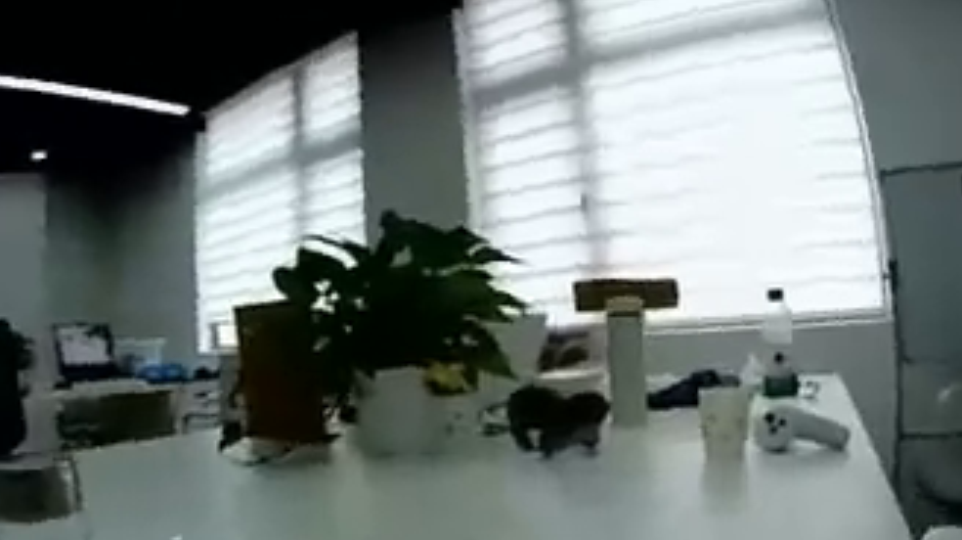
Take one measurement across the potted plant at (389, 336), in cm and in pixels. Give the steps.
Actual span: about 30.3 cm
Edges: (315, 369), (498, 290)
Apparent span = sqrt((498 - 315)^2 + (369 - 290)^2) = 199 px
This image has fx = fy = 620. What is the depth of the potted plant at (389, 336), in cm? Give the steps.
Depth = focal length * actual span / apparent span = 620 * 30.3 / 199 = 94.4 cm
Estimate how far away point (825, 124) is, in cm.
184.0
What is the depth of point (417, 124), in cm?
294.3
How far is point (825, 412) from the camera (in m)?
0.919
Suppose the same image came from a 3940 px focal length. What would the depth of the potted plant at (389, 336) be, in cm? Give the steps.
Depth = focal length * actual span / apparent span = 3940 * 30.3 / 199 = 599.9 cm
